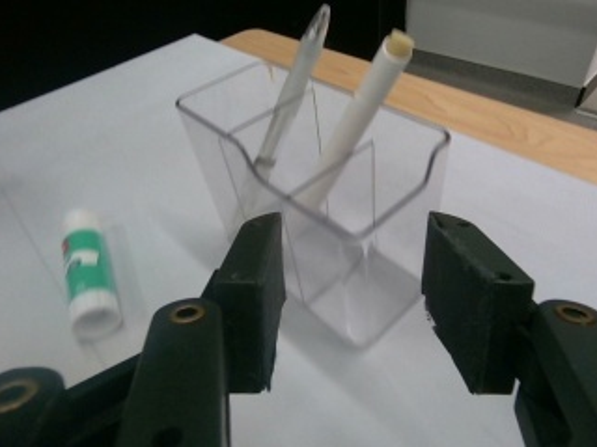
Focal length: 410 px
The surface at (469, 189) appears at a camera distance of 28.0 centimeters.
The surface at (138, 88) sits 47.3 centimeters from the camera.
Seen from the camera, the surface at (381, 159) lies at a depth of 20.0 centimeters.
